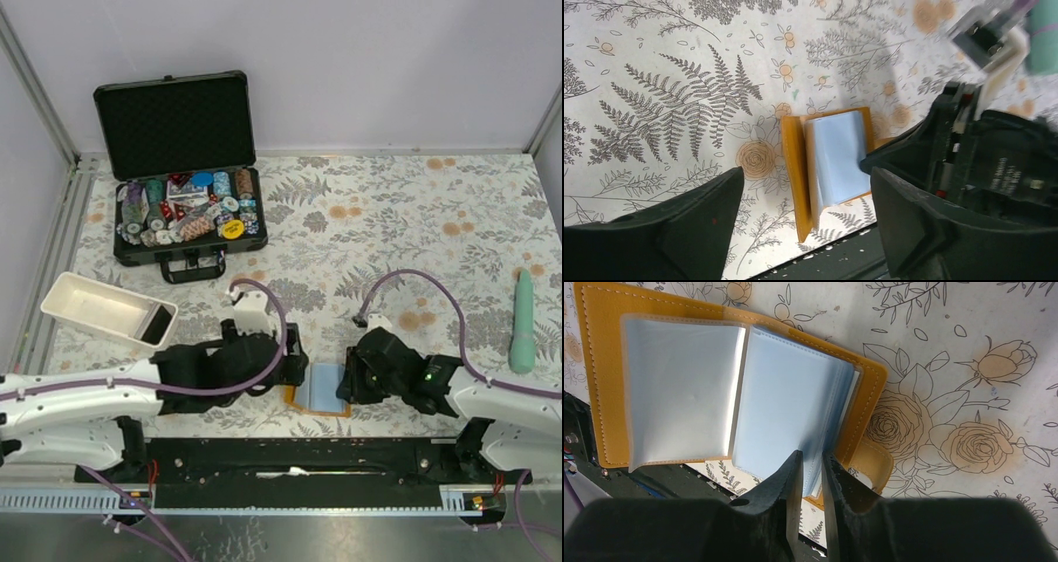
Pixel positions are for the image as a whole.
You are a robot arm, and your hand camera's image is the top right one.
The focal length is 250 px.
Query: Does the hand's line of travel pass the orange card holder at column 794, row 164 at a distance of 0.03m or less? Answer yes or no.
Result: no
Query: Estimate how much forward motion is left before the fingertips draw level with the orange card holder at column 794, row 164. In metres, please. Digits only.
Result: 0.059
